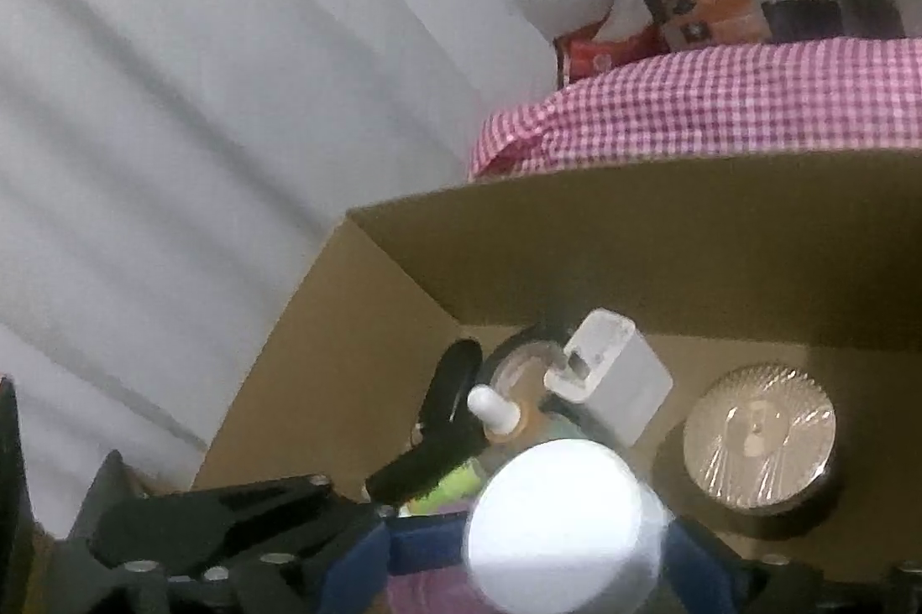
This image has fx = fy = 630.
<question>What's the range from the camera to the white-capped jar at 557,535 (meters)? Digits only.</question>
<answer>0.137</answer>
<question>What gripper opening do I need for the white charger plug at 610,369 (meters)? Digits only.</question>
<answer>0.054</answer>
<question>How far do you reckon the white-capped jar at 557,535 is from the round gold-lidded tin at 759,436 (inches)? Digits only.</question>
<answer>4.3</answer>
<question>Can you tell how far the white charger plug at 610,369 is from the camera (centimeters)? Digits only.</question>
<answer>26.2</answer>
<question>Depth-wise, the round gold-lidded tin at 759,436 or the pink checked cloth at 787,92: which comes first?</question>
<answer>round gold-lidded tin</answer>
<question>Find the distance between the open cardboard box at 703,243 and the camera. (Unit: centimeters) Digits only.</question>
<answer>23.8</answer>
